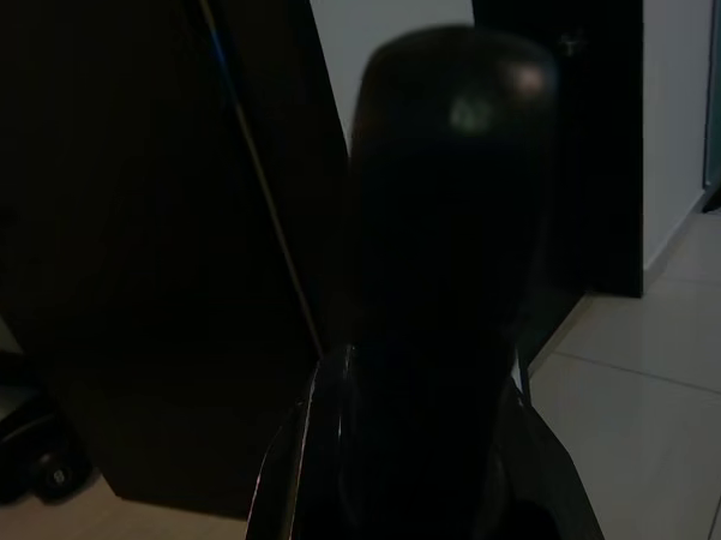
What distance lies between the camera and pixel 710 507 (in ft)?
3.080

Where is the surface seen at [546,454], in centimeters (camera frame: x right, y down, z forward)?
(2.8, 2.8, 7.4)

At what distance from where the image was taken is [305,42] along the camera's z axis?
2.055 feet

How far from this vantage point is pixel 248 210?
78.1 centimetres

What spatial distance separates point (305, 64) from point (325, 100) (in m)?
0.052

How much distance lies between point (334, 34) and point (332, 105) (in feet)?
0.288

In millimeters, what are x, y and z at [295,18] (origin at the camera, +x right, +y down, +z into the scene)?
(-84, -322, 618)

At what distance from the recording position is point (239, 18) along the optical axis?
0.647 m

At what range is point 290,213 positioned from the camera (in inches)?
29.65

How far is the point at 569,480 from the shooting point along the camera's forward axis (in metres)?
0.075

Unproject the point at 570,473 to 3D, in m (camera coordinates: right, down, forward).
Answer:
(0.033, 0.032, 0.078)

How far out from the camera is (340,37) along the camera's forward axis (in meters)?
0.632

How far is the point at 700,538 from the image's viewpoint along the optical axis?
0.893m

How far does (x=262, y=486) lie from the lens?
0.069 metres

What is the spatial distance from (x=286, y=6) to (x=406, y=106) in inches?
26.02

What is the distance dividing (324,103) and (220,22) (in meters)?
0.183

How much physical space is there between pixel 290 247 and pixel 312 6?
0.352 meters
